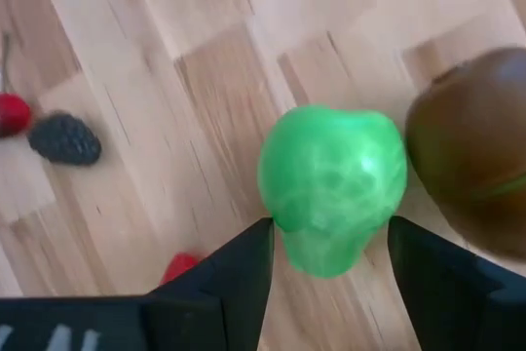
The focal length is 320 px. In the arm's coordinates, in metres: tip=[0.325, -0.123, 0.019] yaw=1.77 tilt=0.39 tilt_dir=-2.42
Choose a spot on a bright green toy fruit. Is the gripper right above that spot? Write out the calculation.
Bright green toy fruit: at (333, 185)
Going straight down, the gripper lands at: (335, 230)
Error right in the image ~ 0.000 m
Error up in the image ~ 0.016 m
Image right, in the arm's axes = (cos(yaw), sin(yaw)) = (cos(1.77), sin(1.77)) = (-0.198, 0.980)
Image up, in the arm's axes = (-sin(yaw), cos(yaw)) = (-0.980, -0.198)
Move = error right * image right + error up * image up = 0.000 * (-0.198, 0.980) + 0.016 * (-0.980, -0.198) = (-0.016, -0.003) m
Goal = tip + move = (0.325, -0.123) + (-0.016, -0.003) = (0.309, -0.126) m
Distance to move = sqrt((-0.016)**2 + (-0.003)**2) = 0.016 m
Lined up (within 0.02 m)? 0.016 < 0.02, so yes
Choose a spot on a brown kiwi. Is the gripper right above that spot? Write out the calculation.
Brown kiwi: at (508, 150)
Going straight down, the gripper lands at: (335, 230)
Error right in the image ~ 0.046 m
Error up in the image ~ 0.026 m
Image right, in the arm's axes = (cos(yaw), sin(yaw)) = (cos(1.77), sin(1.77)) = (-0.198, 0.980)
Image up, in the arm's axes = (-sin(yaw), cos(yaw)) = (-0.980, -0.198)
Move = error right * image right + error up * image up = 0.046 * (-0.198, 0.980) + 0.026 * (-0.980, -0.198) = (-0.035, 0.040) m
Goal = tip + move = (0.325, -0.123) + (-0.035, 0.040) = (0.290, -0.083) m
Distance to move = sqrt((-0.035)**2 + 0.040**2) = 0.053 m
Lined up (within 0.02 m)? 0.053 >= 0.02, so no
